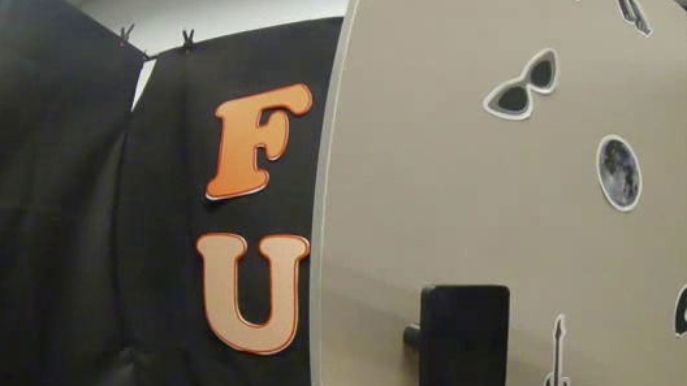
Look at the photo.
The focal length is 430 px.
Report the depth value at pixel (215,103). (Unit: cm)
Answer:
109.4 centimetres.
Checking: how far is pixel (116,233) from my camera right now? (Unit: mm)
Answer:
1094 millimetres.
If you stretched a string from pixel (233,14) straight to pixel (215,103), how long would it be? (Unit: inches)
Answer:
16.9 inches.
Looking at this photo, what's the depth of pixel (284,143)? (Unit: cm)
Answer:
98.6 centimetres.
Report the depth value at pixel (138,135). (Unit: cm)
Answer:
115.3 centimetres.
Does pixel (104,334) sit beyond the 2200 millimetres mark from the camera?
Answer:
No.
